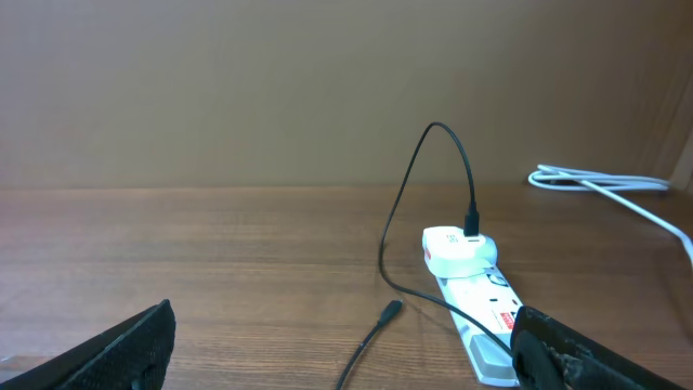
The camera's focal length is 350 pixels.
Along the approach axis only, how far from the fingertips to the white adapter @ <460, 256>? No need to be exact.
about 21 cm
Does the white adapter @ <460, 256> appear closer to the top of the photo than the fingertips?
yes
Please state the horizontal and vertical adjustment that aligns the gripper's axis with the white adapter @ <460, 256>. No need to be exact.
right: 11 cm, down: 12 cm
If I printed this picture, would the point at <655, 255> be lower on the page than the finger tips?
no
